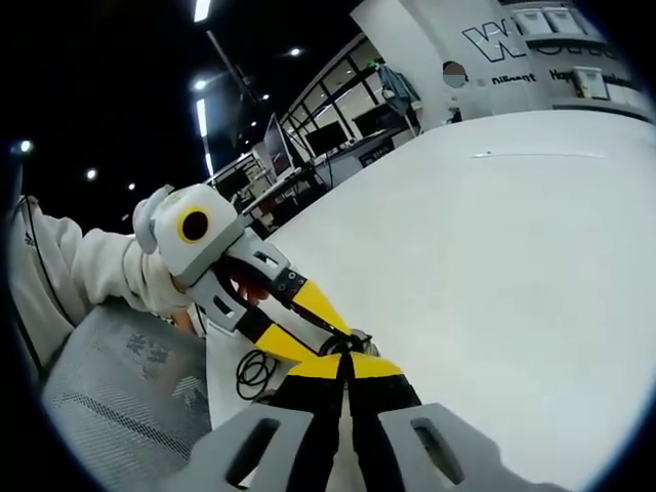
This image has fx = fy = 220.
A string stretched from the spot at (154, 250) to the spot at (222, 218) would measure 0.2 ft.
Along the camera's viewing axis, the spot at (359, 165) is 6.9 ft out.
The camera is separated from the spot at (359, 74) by 9.1 ft.
